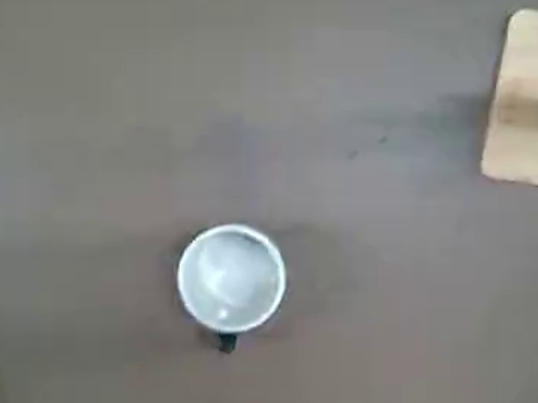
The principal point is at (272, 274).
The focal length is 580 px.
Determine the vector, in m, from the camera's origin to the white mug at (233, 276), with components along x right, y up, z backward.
(-0.039, -0.002, -0.569)
